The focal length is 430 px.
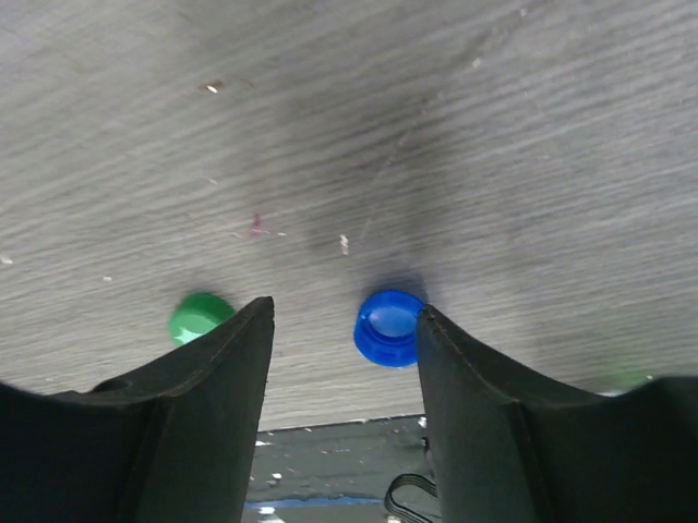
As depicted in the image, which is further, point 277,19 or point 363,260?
point 363,260

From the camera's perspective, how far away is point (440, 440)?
10.3 centimetres

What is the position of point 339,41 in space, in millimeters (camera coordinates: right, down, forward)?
(-3, -66, 129)

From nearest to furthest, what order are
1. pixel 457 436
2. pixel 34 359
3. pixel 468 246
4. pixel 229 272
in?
pixel 457 436 < pixel 468 246 < pixel 229 272 < pixel 34 359

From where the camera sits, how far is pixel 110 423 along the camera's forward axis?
51 mm

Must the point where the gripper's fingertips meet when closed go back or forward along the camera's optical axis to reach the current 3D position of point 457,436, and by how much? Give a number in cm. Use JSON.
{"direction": "back", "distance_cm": 6.2}

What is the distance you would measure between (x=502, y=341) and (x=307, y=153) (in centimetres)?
10.8

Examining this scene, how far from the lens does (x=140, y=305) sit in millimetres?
195

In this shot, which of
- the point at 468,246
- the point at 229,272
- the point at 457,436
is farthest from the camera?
the point at 229,272

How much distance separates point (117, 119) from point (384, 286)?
0.380 ft

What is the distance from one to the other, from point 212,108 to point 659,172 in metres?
0.147

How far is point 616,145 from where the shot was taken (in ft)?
0.430

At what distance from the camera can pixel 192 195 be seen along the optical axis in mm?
162

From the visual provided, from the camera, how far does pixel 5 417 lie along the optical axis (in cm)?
4.0

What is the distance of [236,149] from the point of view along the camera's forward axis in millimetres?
151

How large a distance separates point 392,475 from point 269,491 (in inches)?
3.10

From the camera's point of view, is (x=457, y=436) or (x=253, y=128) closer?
(x=457, y=436)

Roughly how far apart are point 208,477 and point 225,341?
3.1 centimetres

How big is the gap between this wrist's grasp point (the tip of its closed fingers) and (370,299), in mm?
24

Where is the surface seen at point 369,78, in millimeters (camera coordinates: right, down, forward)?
(6, -57, 133)

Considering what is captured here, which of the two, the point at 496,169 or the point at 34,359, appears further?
the point at 34,359

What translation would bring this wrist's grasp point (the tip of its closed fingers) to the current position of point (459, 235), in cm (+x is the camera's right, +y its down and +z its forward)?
(4.2, -2.7, 0.4)

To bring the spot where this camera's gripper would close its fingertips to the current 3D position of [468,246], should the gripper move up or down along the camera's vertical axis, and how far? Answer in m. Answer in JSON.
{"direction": "up", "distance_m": 0.023}

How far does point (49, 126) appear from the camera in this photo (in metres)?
0.157

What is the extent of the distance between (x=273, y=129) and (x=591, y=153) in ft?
0.339

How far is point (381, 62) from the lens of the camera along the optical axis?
13.0 cm

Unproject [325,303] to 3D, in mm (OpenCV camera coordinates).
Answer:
(-10, 18, 178)
